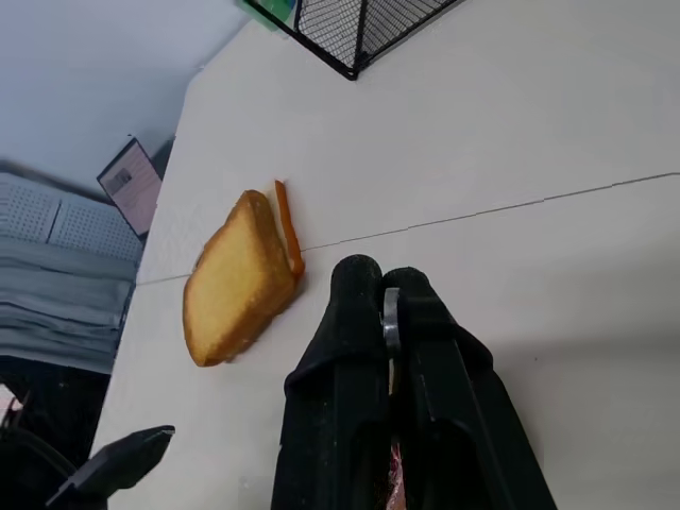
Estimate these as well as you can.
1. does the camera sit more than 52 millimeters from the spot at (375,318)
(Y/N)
Y.
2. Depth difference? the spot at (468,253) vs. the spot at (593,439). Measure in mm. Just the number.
65
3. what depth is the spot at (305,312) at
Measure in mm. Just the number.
312
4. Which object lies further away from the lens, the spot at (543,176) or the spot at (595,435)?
spot at (543,176)
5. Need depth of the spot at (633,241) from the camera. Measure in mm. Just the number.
167
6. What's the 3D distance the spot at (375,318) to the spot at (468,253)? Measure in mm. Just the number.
168
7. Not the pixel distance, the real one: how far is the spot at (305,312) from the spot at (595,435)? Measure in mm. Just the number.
198
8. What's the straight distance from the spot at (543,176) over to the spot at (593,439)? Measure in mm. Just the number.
118
